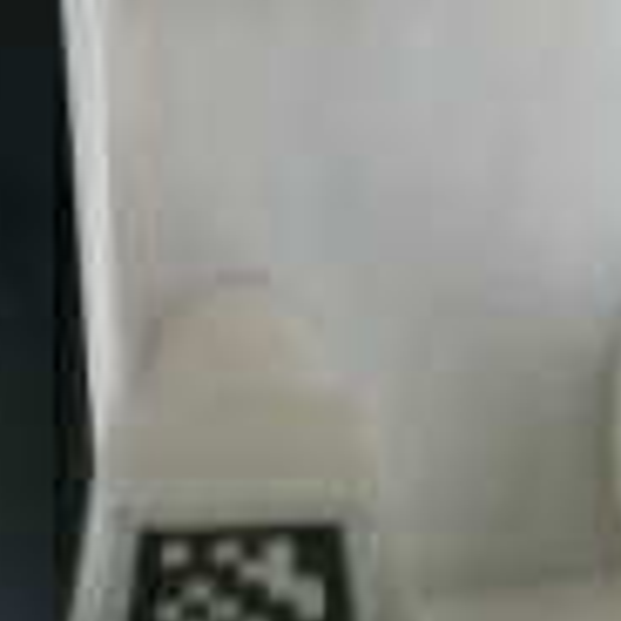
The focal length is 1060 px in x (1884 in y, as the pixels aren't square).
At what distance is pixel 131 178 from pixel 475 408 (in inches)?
1.76

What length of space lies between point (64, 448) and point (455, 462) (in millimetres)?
58

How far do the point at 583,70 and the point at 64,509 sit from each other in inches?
3.19

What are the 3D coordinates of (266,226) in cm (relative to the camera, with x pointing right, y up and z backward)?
(-0.5, 0.6, -13.3)

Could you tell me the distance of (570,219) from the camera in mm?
155

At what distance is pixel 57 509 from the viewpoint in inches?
6.15

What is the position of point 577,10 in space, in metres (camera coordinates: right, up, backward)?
(0.035, 0.022, -0.151)

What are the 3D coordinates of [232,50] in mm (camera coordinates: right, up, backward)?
(-10, 19, -141)

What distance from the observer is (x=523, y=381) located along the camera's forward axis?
13.4 centimetres

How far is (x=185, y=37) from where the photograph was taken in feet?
0.45

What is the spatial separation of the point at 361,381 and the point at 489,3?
0.126 feet

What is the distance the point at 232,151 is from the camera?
13.5 centimetres

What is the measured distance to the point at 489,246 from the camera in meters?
0.15

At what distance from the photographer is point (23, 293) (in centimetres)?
15.2

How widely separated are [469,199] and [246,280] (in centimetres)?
3.9

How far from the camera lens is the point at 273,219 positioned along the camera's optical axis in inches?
5.28

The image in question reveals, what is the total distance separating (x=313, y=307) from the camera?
0.432 ft
